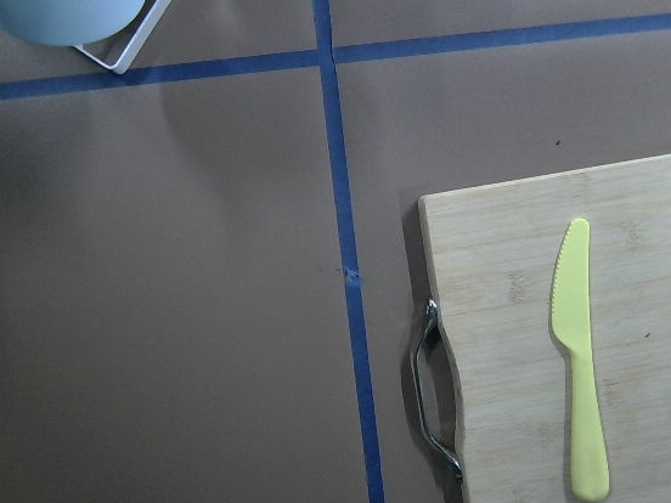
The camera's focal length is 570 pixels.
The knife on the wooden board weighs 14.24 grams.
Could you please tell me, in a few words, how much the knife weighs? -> 14.24 grams
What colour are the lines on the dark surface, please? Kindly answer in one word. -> Blue
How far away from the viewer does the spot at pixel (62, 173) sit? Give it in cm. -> 34.0
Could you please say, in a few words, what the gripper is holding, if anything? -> Nothing that can be seen
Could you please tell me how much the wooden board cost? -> I can't tell the board's price from the photo.
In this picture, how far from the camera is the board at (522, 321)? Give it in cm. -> 34.3
